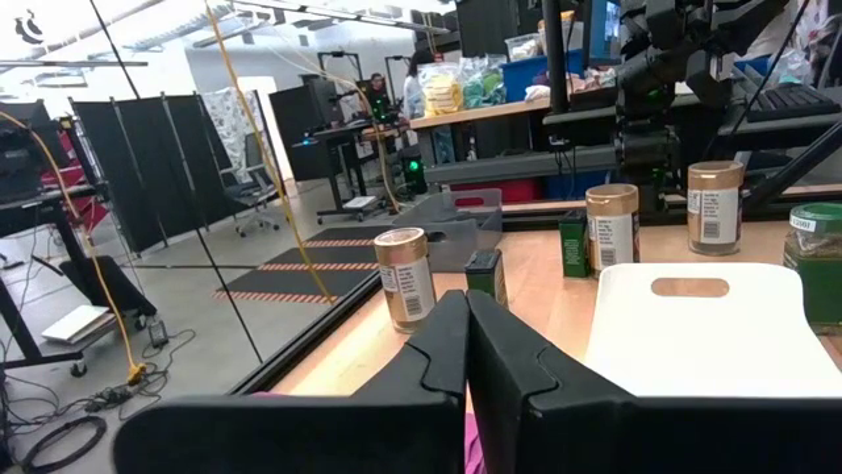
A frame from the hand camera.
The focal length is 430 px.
Does the lid at (813, 217) lie within pixel columns width / 2 to width?
yes
Which way, left or right, is the correct direction to pan the camera to centre the lid at (813, 217)?
right
I want to add a text label beside the tan-lidded spice jar at (612, 199) on its side away from the gripper. Should it go to the right or left of the tan-lidded spice jar at (612, 199)?
right
